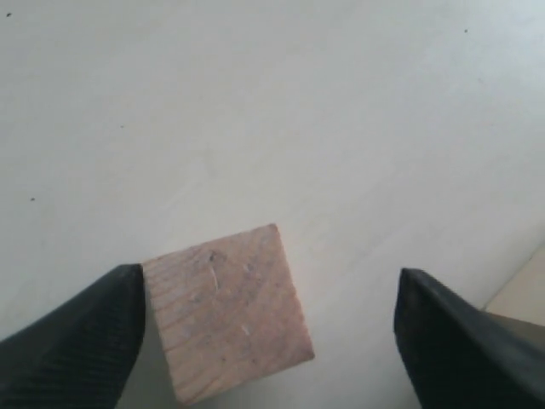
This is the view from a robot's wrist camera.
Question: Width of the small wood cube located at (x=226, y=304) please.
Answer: 36 millimeters

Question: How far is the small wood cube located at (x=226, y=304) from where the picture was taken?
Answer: 110 millimeters

